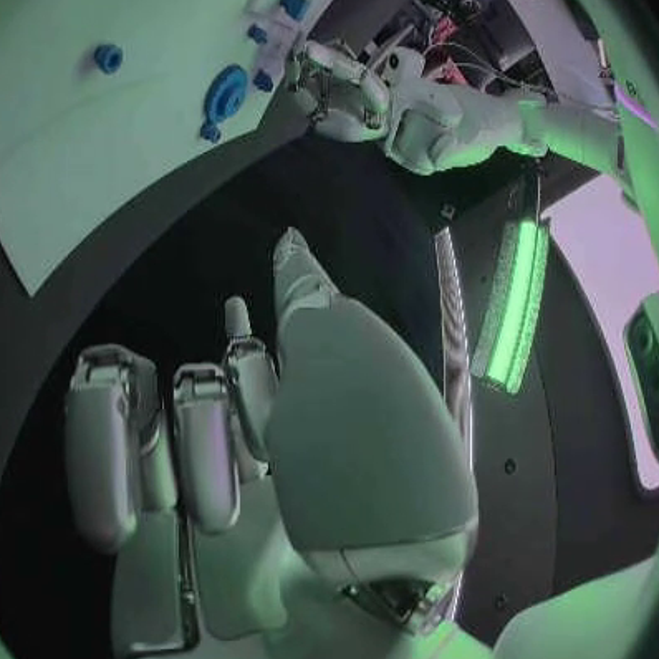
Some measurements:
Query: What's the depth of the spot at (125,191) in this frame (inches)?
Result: 5.8 in.
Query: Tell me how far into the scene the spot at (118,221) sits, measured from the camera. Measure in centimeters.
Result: 17.1 cm.
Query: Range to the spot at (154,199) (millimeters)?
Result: 224 mm.
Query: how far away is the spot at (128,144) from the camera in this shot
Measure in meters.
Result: 0.116 m.
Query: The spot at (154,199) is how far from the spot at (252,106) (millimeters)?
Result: 188 mm.
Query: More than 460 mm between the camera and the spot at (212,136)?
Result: No.
